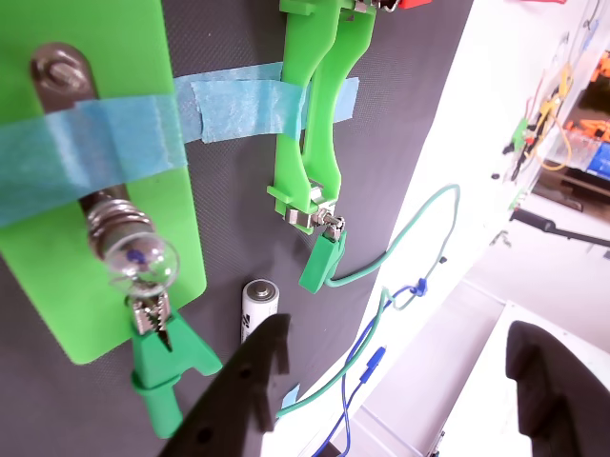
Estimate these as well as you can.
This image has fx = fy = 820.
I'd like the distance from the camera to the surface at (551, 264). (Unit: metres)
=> 2.262 metres
